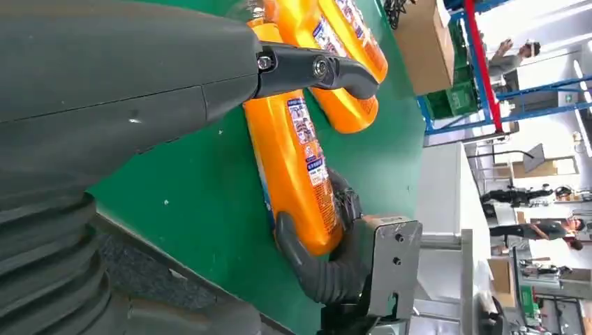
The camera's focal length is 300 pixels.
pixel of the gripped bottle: 293,160
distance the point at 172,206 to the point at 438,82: 820 millimetres
